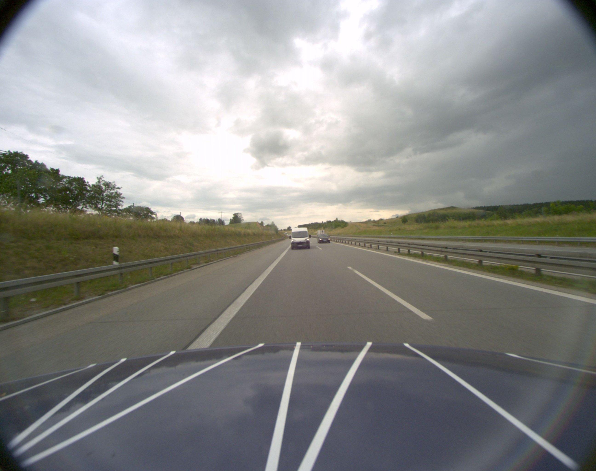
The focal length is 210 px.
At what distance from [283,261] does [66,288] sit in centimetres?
965

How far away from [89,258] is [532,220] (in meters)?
35.6

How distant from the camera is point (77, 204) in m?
33.9

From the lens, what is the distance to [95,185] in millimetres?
37718

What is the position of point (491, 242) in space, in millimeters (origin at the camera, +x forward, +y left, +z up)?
(22607, -20763, -565)

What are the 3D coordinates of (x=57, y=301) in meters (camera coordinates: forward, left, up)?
(5.38, 6.22, -1.64)

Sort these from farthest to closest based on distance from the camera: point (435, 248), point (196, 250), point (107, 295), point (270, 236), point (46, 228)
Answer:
point (270, 236) > point (196, 250) > point (435, 248) > point (46, 228) > point (107, 295)

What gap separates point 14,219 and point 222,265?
26.6 ft

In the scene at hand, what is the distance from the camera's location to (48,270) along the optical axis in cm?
647

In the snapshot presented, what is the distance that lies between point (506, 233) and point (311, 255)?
23172 mm

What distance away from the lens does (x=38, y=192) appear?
99.4ft

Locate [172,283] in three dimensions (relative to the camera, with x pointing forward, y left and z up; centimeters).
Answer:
(822, 498, -179)

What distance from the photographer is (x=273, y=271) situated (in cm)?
998

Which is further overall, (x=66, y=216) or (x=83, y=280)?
(x=66, y=216)

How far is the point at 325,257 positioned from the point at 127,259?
438 inches

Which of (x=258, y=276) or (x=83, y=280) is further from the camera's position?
(x=258, y=276)

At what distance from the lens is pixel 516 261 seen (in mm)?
6702

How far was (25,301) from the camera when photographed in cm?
513

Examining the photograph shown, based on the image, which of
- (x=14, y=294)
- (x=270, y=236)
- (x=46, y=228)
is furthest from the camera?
(x=270, y=236)

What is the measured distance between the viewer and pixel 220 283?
766 centimetres

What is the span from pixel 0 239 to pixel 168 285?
4.77m

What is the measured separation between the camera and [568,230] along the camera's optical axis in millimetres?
18078
